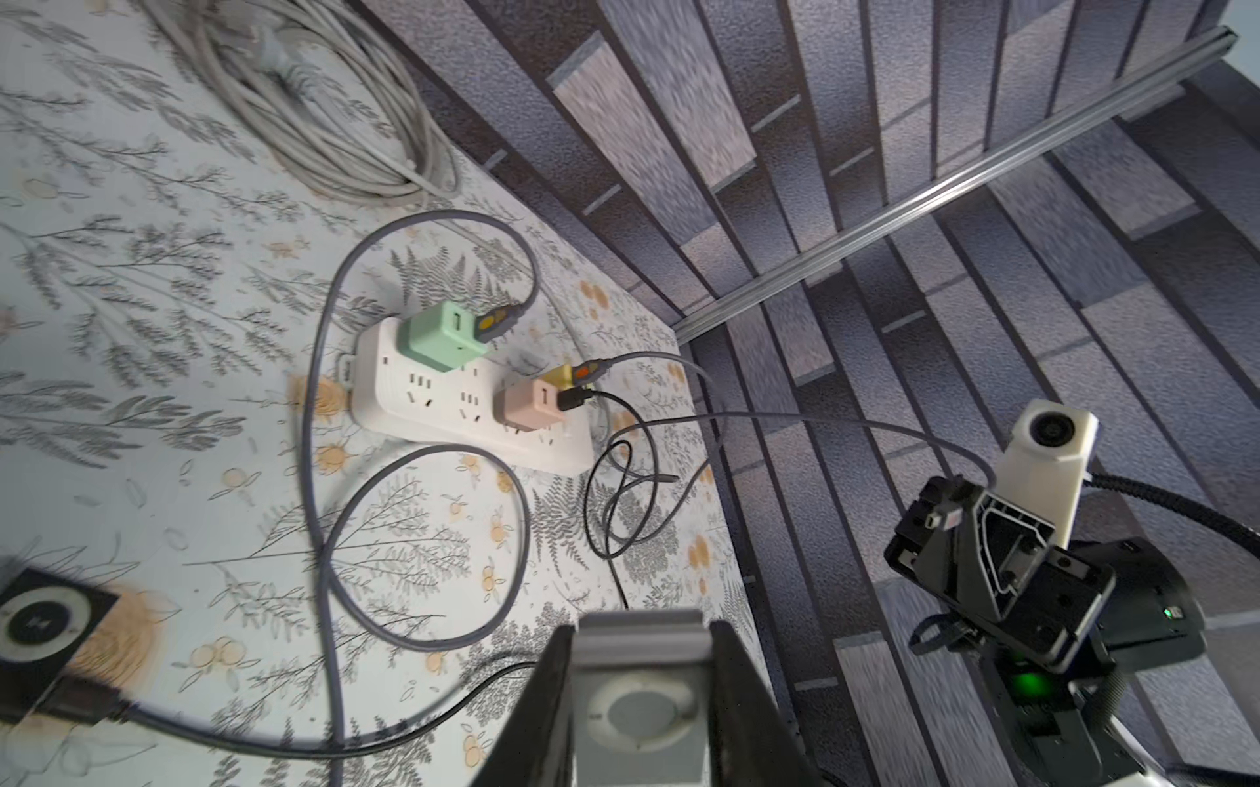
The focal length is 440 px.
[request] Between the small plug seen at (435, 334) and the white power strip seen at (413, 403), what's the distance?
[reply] ~4.8 centimeters
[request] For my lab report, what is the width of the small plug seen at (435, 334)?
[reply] Somewhere near 5.1 centimeters.
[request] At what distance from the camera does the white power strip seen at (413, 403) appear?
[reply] Approximately 30.1 centimeters.
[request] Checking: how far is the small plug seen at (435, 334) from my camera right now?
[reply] Its depth is about 29.0 centimeters.
